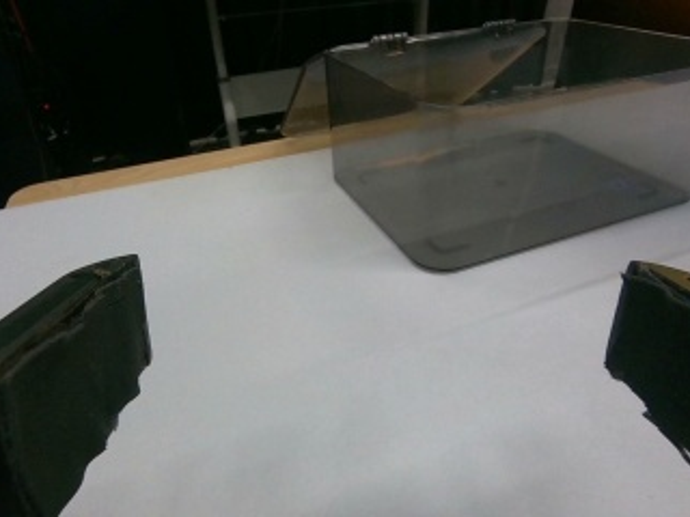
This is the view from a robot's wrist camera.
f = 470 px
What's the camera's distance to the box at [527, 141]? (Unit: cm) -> Around 24.6 centimeters.
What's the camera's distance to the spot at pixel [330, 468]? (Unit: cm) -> Around 18.1 centimeters.
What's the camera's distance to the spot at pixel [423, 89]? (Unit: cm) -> Around 39.4 centimeters.
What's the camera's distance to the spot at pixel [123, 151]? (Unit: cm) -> Around 170.1 centimeters.
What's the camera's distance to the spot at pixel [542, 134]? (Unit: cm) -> Around 24.8 centimeters.
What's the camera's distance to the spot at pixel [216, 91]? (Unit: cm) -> Around 168.1 centimeters.
